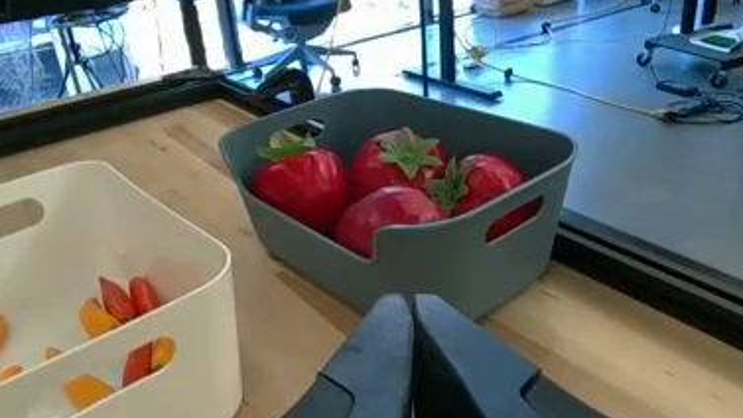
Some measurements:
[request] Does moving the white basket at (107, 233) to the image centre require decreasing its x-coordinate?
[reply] no
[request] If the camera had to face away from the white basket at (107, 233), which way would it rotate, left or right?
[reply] right
